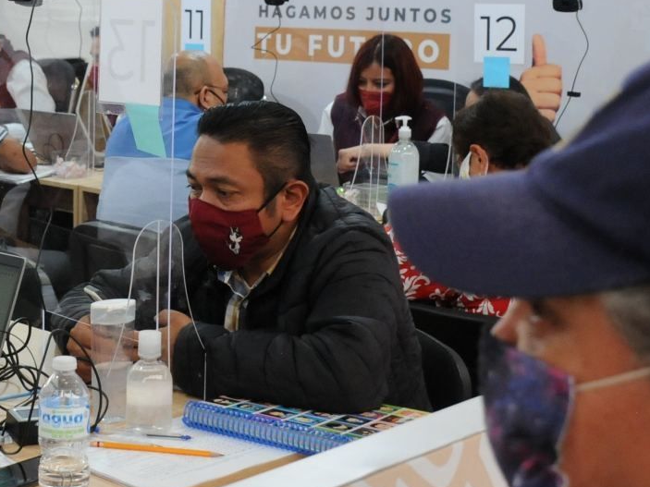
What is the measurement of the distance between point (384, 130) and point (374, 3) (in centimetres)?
76

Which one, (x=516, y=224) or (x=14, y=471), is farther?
(x=14, y=471)

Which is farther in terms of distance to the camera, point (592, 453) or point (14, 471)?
point (14, 471)

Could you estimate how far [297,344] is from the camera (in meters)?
2.46

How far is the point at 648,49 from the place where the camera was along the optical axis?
18.4 feet

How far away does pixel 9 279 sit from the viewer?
2.51 metres

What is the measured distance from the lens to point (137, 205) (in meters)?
3.60

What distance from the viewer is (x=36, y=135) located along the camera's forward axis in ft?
20.7

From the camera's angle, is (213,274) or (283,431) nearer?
(283,431)

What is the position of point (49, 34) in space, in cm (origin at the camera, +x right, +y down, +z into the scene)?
(-184, -140, 823)

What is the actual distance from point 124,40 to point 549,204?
2148 millimetres

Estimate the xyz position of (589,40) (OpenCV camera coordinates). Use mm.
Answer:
(1147, -896, 5715)

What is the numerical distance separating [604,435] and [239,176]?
1.76 m

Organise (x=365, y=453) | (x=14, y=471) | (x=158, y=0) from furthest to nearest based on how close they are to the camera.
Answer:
(x=158, y=0), (x=14, y=471), (x=365, y=453)

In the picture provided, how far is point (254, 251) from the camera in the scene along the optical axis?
2.60 meters

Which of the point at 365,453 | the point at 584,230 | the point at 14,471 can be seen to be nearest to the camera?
the point at 584,230

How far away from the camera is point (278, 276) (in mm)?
2619

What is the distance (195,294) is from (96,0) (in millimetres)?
5726

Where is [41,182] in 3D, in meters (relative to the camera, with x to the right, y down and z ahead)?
(-1.35, -0.29, 5.87)

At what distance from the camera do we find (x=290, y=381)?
8.04ft

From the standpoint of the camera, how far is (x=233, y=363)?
2.50m

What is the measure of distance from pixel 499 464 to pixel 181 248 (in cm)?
191

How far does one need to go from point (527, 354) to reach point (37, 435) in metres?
1.61
